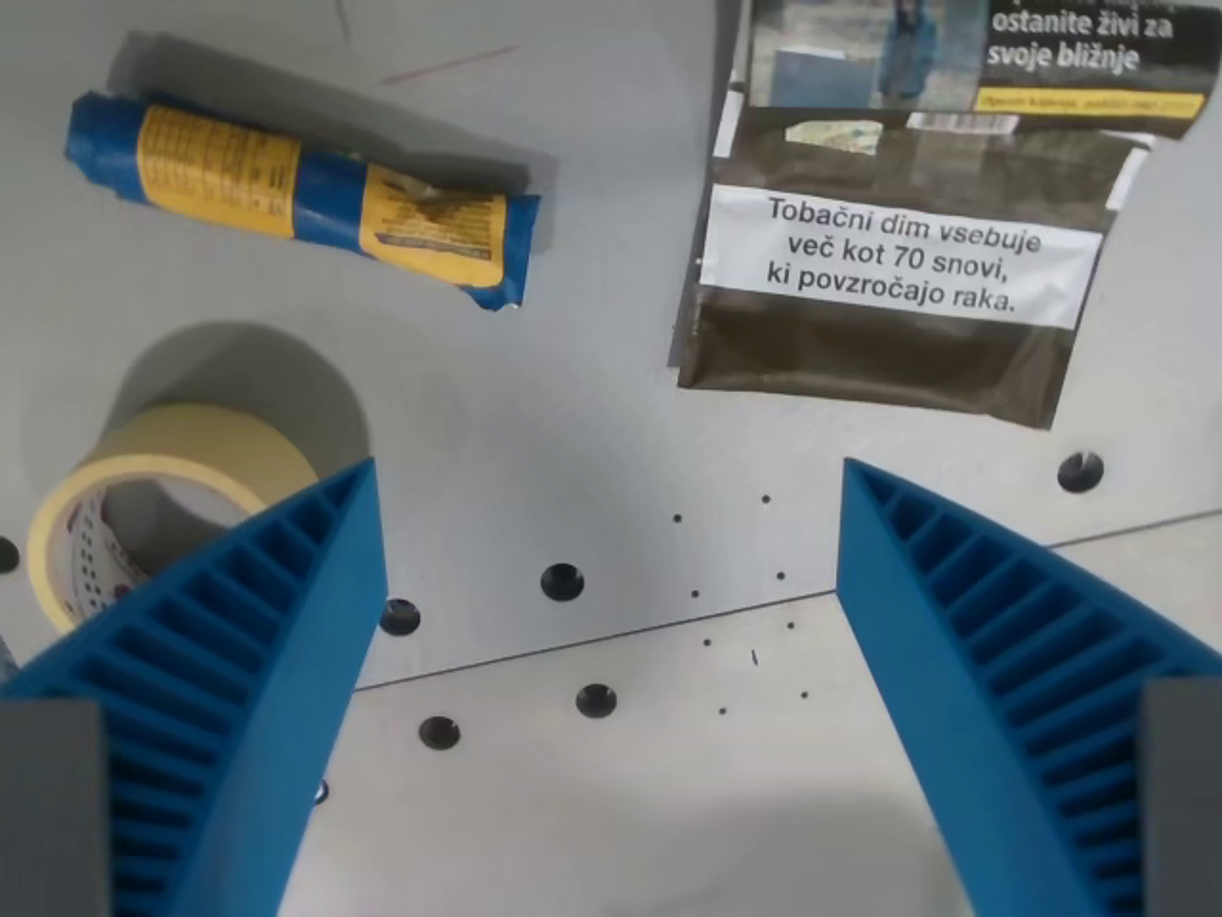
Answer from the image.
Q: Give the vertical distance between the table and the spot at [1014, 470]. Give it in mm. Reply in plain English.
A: Measured up from the table, the spot at [1014, 470] is at 0 mm.
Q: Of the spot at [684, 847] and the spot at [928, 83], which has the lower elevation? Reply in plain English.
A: Of the spot at [684, 847] and the spot at [928, 83], the spot at [684, 847] is lower.
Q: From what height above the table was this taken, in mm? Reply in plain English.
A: The lens's height over the table is 412 mm.
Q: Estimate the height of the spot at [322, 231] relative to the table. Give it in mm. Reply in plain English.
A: Measured up from the table, the spot at [322, 231] is at 31 mm.
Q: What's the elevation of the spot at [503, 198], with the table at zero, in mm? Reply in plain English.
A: Measured up from the table, the spot at [503, 198] is at 18 mm.
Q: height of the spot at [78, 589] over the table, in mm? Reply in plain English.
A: The spot at [78, 589] is 43 mm above the table.
